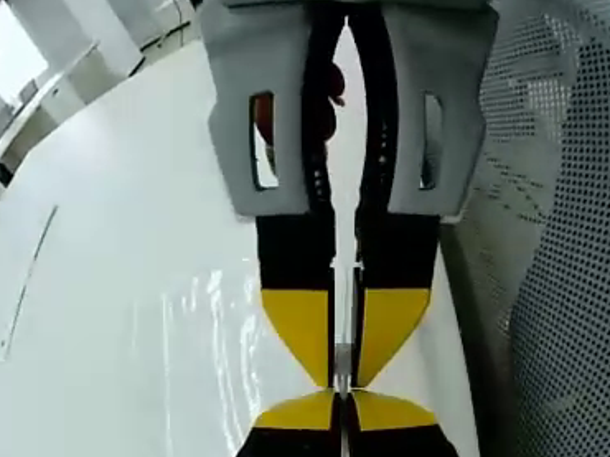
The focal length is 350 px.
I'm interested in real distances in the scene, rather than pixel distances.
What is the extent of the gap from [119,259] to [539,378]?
0.39 metres

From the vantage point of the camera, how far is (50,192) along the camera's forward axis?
0.59 m

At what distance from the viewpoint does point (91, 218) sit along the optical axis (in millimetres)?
427

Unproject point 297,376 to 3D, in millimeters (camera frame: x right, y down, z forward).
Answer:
(-6, 93, 206)

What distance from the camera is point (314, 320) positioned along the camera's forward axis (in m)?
0.11

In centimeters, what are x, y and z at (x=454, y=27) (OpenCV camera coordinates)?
(3.9, -5.4, 7.6)

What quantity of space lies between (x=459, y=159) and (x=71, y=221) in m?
0.55

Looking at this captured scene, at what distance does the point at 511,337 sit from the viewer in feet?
0.55

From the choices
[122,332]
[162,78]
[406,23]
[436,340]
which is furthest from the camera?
[162,78]

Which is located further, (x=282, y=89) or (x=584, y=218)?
(x=584, y=218)

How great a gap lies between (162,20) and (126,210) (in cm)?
485.7

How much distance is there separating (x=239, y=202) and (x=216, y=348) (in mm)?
175

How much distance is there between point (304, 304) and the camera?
0.11 meters

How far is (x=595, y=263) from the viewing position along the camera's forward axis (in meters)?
0.12

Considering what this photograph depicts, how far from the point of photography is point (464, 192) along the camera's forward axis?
0.309 ft

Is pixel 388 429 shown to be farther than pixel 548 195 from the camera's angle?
No

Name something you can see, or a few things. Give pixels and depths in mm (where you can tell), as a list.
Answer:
- clear resealable bag [203, 327]
- white table [66, 395]: 270 mm

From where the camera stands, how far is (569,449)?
4.15 inches
